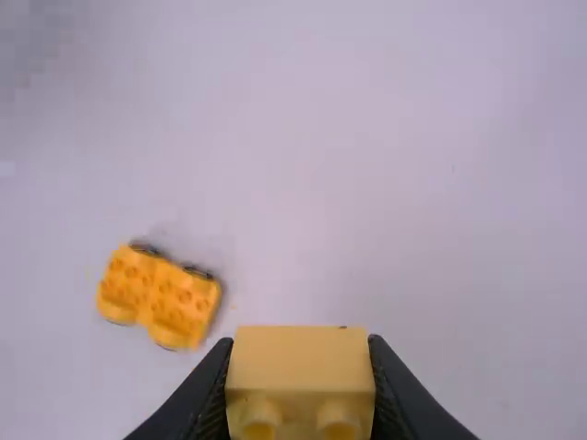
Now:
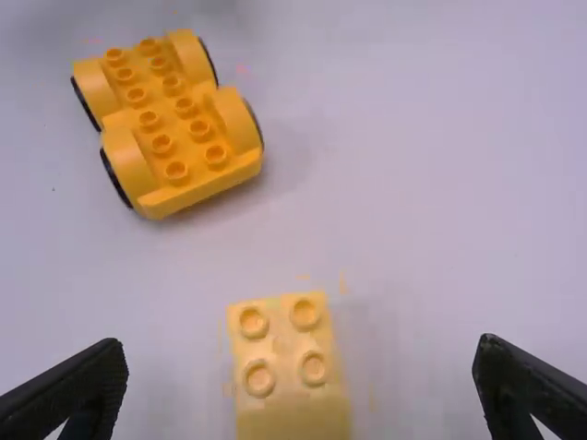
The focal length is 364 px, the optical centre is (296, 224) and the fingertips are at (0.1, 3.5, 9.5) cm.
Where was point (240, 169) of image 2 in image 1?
[214, 303]
